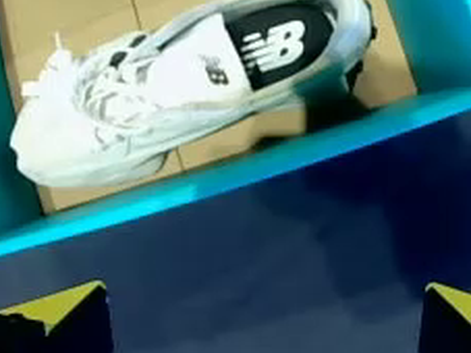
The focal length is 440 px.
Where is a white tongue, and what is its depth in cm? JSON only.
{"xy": [200, 69], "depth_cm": 26.3}
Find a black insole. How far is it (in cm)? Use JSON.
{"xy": [276, 38], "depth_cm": 31.4}
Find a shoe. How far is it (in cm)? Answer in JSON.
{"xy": [102, 119], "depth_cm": 27.5}
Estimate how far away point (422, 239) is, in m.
0.364
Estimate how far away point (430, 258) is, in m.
0.364
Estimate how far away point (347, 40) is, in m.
0.250
